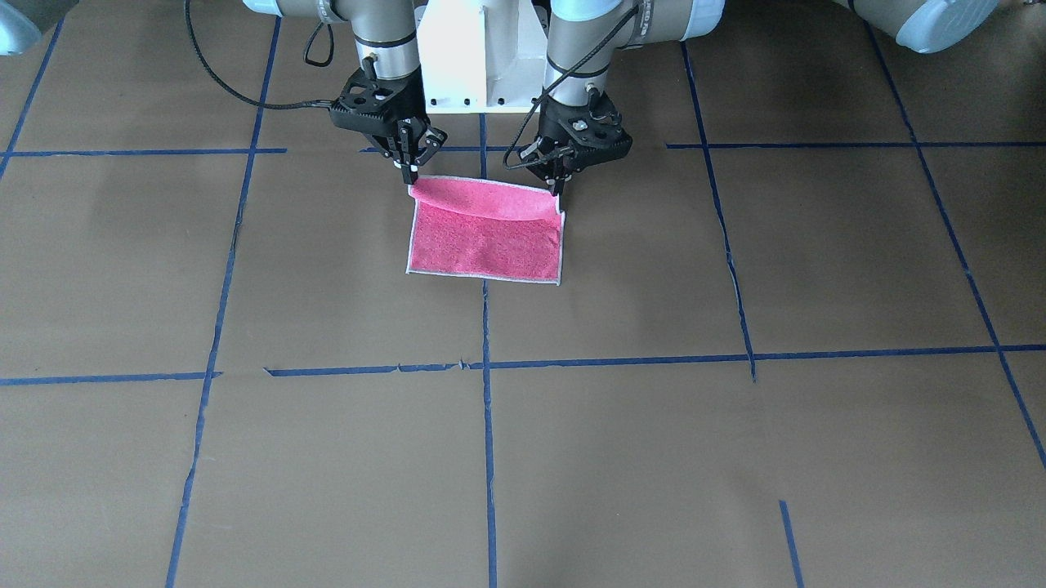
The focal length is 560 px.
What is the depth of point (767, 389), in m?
0.84
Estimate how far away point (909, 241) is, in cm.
96.2
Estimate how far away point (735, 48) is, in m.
1.12
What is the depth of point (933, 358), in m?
0.87
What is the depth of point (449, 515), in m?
0.75
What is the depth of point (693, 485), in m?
0.78
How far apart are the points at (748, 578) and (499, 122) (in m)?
0.81
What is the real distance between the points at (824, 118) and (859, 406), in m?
0.55
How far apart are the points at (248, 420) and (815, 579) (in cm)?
78.6
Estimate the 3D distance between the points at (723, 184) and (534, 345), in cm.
45.2
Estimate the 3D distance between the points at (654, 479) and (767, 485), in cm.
15.8
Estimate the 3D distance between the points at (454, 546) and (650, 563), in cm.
25.6
